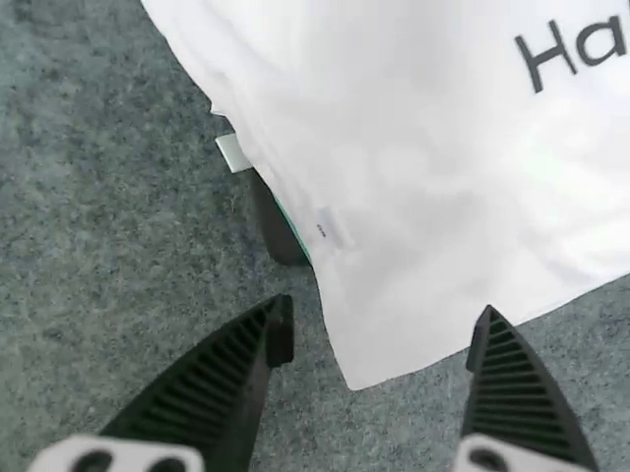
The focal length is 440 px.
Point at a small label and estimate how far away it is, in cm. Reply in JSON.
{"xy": [232, 152], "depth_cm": 15.2}
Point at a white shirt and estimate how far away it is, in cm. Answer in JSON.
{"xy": [413, 167], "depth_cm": 14.4}
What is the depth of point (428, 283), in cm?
15.3
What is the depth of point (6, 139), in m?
0.17
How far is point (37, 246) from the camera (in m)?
0.18
